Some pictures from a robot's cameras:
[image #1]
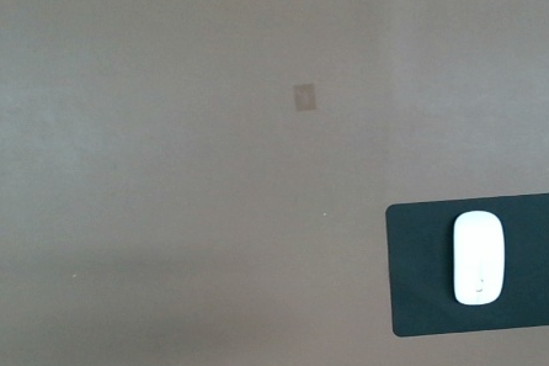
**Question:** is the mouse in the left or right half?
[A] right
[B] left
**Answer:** A

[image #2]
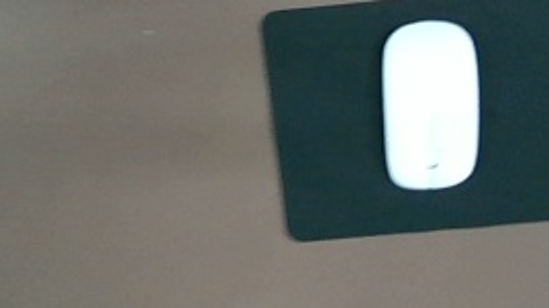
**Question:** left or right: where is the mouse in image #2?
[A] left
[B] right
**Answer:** B

